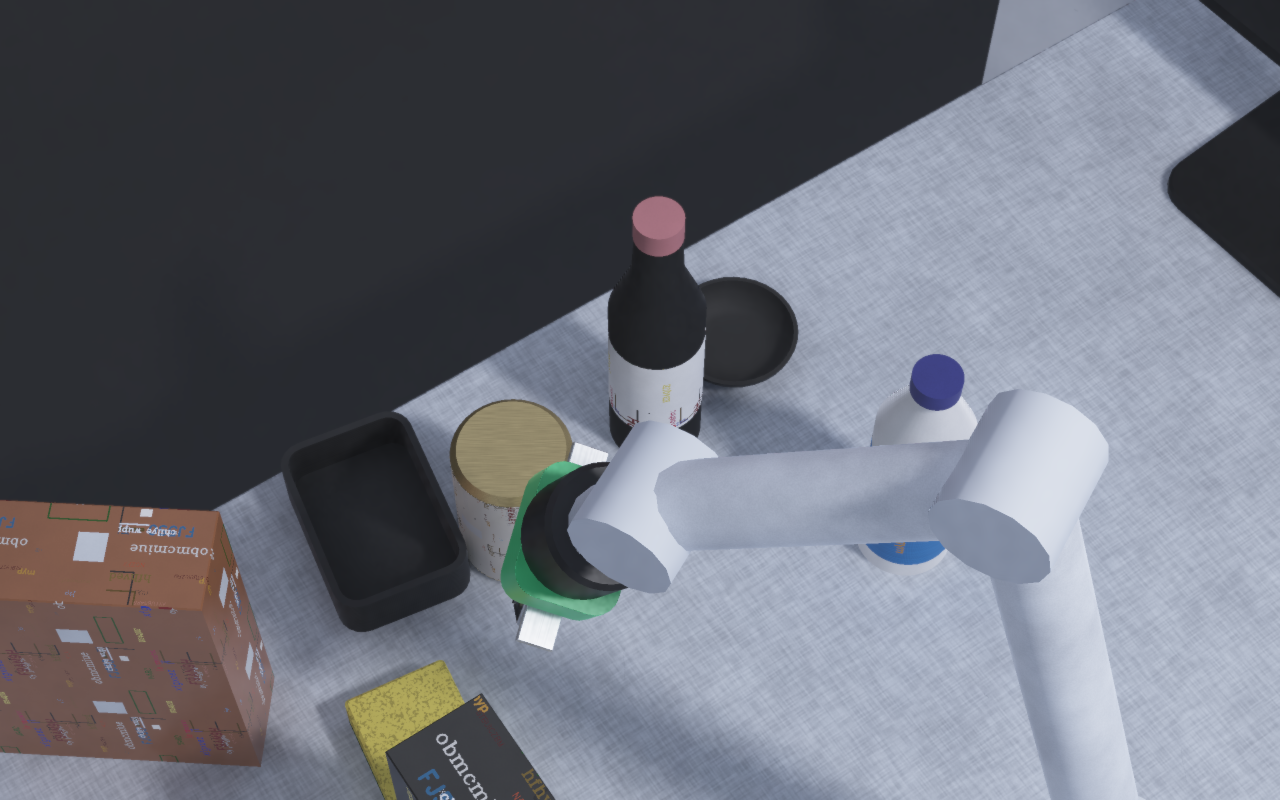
* **depth at the bowl located at column 746, row 332:** 1.50 m.
* **depth at the tray located at column 376, row 521:** 1.42 m.
* **depth at the can located at column 500, row 472:** 1.32 m.
* **depth at the bottle located at column 656, row 328:** 1.32 m.
* **depth at the surface at column 309, row 45:** 1.70 m.
* **depth at the surface at column 3, row 496:** 1.91 m.
* **the surface at column 207, row 497 z distance from camera:** 2.11 m.
